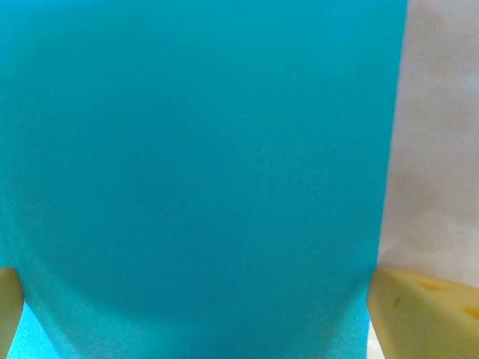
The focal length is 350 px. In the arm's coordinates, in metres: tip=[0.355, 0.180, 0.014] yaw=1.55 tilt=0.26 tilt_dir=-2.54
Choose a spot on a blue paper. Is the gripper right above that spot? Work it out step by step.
Blue paper: pixel (152, 136)
Going straight down, the gripper lands at: (195, 286)
Offset right in the picture ≈ -0.011 m
Offset up in the picture ≈ 0.040 m
Picture right, in the arm's axes = (cos(yaw), sin(yaw)) = (cos(1.55), sin(1.55)) = (0.021, 1.000)
Picture up, in the arm's axes = (-sin(yaw), cos(yaw)) = (-1.000, 0.021)
Move = offset right × picture right + offset up × picture up = -0.011 × (0.021, 1.000) + 0.040 × (-1.000, 0.021) = (-0.040, -0.010) m
Goal = tip + move = (0.355, 0.180) + (-0.040, -0.010) = (0.315, 0.170) m
Length of the move = √((-0.040)² + (-0.010)²) = 0.041 m
Lined up (within 0.02 m)? 0.041 ≥ 0.02, so no
